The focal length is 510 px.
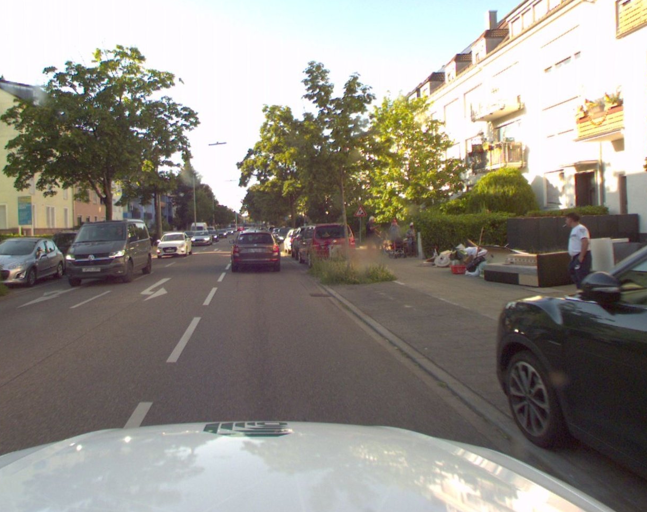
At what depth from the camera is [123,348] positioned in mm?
6327

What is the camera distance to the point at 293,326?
8.10m

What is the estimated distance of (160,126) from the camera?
75.5 ft

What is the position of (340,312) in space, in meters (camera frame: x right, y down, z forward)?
(0.23, 1.01, 9.70)

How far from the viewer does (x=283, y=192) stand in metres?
34.3

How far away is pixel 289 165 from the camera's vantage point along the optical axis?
31448 millimetres

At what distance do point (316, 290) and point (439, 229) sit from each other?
918cm

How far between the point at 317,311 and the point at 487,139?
977 inches

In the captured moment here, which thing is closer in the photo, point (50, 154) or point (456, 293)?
point (456, 293)

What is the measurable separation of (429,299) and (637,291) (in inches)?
304

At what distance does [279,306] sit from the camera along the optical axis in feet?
33.3

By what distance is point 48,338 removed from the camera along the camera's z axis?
686 centimetres

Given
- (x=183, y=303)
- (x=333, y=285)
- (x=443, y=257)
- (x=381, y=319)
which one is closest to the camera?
(x=381, y=319)

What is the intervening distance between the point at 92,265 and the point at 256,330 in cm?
898

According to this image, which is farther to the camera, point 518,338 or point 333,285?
point 333,285

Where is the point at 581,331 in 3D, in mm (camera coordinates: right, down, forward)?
(1478, 432, 3360)

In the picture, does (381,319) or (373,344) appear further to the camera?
(381,319)

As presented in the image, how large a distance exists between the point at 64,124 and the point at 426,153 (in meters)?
20.4

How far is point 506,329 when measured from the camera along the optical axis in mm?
4035

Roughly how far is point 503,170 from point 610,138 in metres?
5.82

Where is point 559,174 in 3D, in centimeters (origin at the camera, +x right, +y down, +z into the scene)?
(1060, -377, 2578)

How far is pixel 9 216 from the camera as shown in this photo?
37779mm

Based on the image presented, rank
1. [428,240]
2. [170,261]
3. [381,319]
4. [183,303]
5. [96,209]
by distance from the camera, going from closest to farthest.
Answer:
[381,319]
[183,303]
[428,240]
[170,261]
[96,209]
